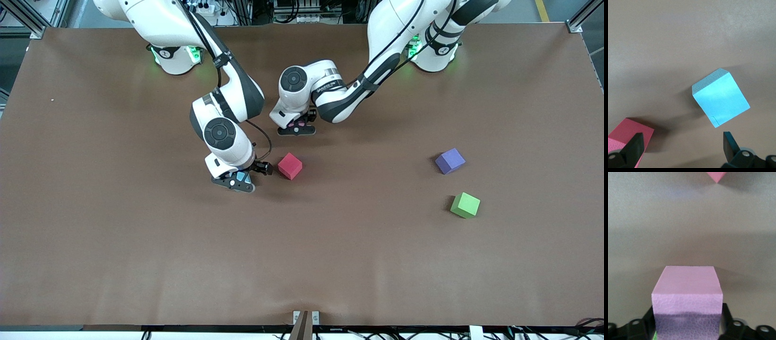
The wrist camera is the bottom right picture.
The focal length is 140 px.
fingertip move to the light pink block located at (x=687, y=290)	left 0 mm, up 39 mm, back 40 mm
